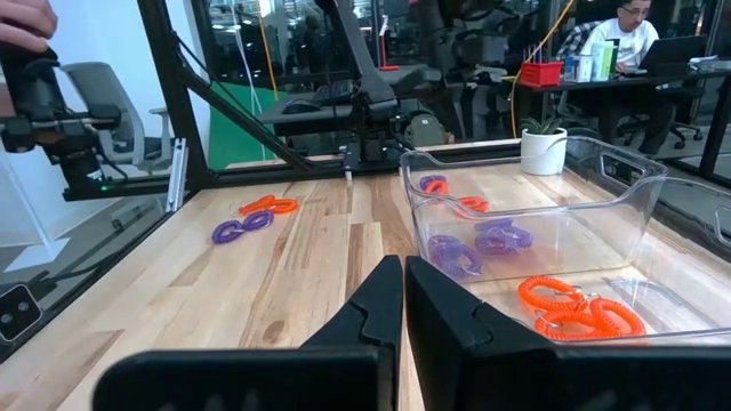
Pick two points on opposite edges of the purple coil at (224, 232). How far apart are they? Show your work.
Real size ≈ 4.8 cm
Opposite edges: (212, 239), (241, 224)
Apparent size = √((241 − 212)² + (239 − 224)²) = 33 px
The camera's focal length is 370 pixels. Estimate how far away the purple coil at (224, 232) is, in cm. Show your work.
Depth = focal length × real size / apparent size = 370 × 4.8 / 33 = 53.8 cm
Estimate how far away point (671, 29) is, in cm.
251.7
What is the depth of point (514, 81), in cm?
275.7
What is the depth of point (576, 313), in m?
0.322
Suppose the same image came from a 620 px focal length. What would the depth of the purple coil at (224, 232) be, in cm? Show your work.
Depth = focal length × real size / apparent size = 620 × 4.8 / 33 = 90.2 cm
